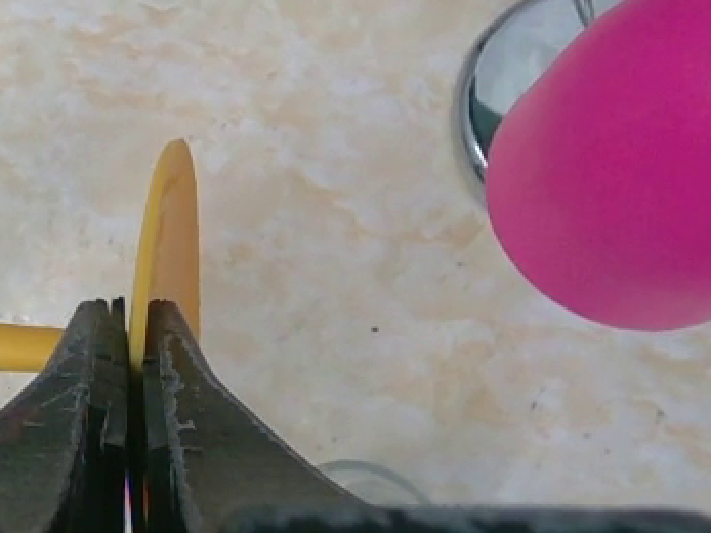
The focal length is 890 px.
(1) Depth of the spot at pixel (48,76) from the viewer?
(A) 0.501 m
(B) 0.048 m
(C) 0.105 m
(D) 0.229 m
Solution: (A) 0.501 m
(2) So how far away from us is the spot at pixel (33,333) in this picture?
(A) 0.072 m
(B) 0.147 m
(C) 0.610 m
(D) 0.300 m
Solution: (B) 0.147 m
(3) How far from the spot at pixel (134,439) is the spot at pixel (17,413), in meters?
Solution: 0.020 m
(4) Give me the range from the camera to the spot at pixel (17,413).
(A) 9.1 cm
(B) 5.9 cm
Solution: (A) 9.1 cm
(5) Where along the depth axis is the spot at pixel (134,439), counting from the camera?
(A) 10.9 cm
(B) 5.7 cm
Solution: (A) 10.9 cm
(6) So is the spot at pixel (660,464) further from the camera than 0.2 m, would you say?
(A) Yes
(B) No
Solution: (A) Yes
